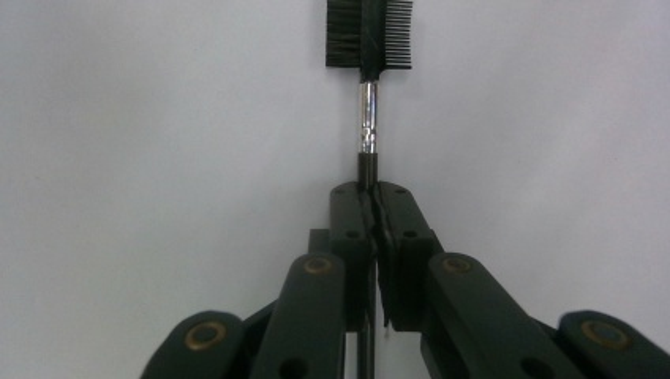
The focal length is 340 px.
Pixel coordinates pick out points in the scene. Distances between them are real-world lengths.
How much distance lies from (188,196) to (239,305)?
0.125 ft

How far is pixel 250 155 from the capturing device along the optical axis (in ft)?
0.347

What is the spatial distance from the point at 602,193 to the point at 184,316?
14.7 cm

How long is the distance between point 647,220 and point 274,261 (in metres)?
0.131

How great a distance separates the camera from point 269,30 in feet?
0.337

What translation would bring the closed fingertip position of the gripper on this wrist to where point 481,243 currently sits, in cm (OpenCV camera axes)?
(4.0, 1.1, 0.2)

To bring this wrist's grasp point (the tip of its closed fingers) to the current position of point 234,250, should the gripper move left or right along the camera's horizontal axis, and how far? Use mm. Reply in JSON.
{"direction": "left", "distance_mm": 41}

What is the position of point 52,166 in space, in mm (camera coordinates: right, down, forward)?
(-84, -7, 101)

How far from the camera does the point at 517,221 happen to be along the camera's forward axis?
0.116 meters

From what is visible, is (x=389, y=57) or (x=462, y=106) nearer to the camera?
(x=389, y=57)

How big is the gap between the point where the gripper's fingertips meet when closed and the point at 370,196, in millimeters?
24

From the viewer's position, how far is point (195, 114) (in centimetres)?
10.3

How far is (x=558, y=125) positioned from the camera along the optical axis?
114 millimetres

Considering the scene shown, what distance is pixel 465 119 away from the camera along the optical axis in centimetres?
11.1

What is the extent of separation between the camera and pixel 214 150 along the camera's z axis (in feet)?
0.343

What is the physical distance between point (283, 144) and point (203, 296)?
0.054 m

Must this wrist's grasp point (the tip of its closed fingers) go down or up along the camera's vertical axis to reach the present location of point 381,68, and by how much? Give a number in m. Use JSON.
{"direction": "up", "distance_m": 0.038}

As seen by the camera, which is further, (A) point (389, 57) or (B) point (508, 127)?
(B) point (508, 127)

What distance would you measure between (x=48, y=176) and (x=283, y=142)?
7.0 cm

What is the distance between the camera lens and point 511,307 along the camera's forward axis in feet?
0.192

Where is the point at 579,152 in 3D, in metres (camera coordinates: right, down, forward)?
(0.083, -0.013, 0.116)

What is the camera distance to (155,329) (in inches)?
4.26

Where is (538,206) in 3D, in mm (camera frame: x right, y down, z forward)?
(69, 6, 116)

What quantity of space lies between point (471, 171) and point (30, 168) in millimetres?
135
